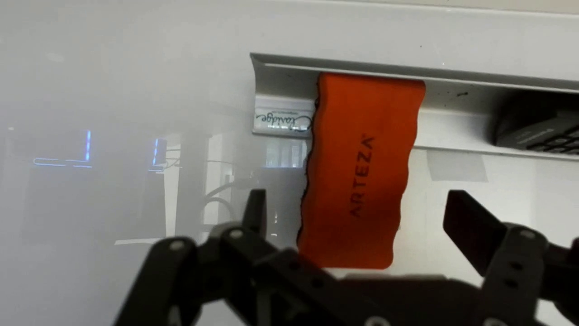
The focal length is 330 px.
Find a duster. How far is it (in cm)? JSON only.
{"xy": [362, 168], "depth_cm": 18.1}
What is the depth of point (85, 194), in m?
0.234
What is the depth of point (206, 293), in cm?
11.5
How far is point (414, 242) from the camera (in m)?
0.235
